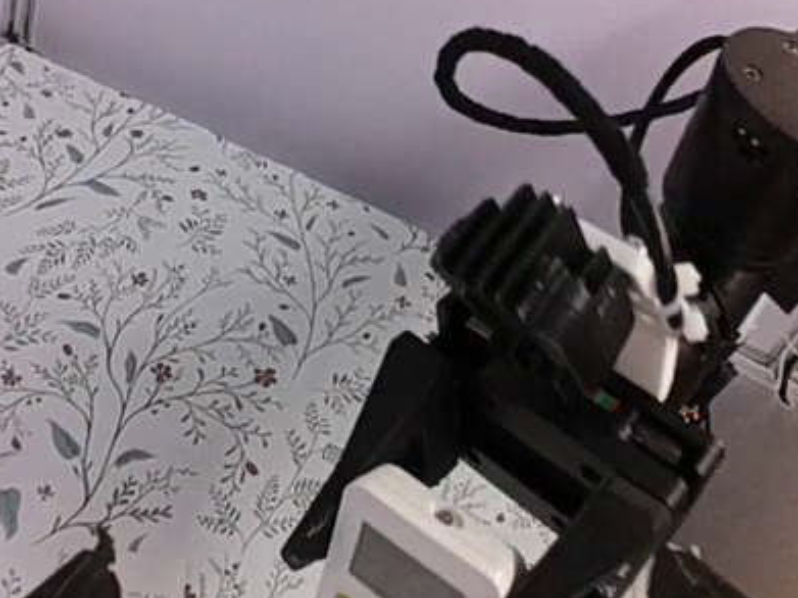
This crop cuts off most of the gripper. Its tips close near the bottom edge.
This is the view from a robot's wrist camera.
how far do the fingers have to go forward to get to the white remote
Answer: 5.6 centimetres
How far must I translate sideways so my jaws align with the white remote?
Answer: 0.9 centimetres to the right
